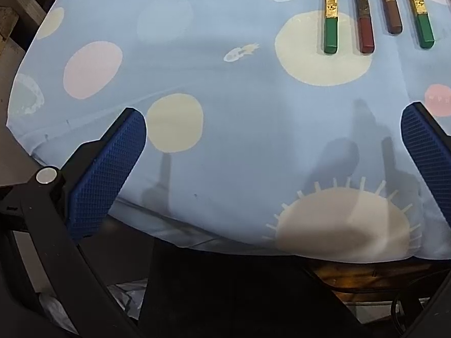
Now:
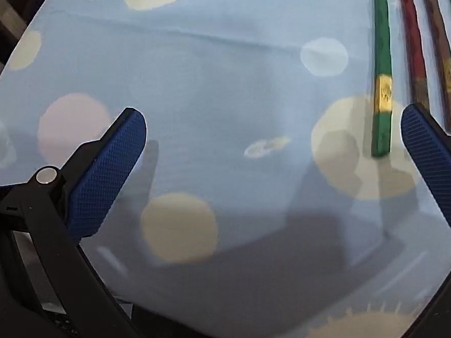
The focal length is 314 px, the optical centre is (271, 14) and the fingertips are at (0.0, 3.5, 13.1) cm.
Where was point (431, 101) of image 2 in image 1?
[372, 9]
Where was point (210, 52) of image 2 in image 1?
out of view
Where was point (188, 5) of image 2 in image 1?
out of view
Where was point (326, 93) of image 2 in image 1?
[286, 11]
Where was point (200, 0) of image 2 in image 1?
out of view
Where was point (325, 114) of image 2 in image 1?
[285, 25]
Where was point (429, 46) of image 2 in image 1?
out of view
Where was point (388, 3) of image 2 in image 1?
out of view
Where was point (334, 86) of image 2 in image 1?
[292, 6]
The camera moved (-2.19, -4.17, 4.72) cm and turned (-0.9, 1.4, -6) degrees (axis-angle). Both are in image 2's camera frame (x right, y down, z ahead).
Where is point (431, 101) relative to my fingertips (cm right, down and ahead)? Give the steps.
In image 1: (372, 9)
Lens distortion: too large to triangulate
Estimated depth ≈ 13.7 cm
Right of the camera ≈ 8.0 cm
Down from the camera ≈ 4.3 cm
Offset = (right, down, depth) − fingertips = (8.0, 4.3, 13.7) − (0.0, 3.5, 13.1) = (8.0, 0.8, 0.6) cm
Is that point where the fingertips would close? no
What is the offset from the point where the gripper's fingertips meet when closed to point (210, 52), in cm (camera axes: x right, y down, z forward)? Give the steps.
In image 1: out of view, so can't triangulate
Estimated depth ≈ 16.4 cm
Right of the camera = (x − centre x) × depth ÷ focal length = (210 − 271) × 16.4 ÷ 314 = -3.2 cm
Down from the camera = (y − centre y) × depth ÷ focal length = (52 − 14) × 16.4 ÷ 314 = 2.0 cm
Offset = (right, down, depth) − fingertips = (-3.2, 2.0, 16.4) − (0.0, 3.5, 13.1) = (-3.2, -1.5, 3.3) cm
Is that point where the fingertips would close? no
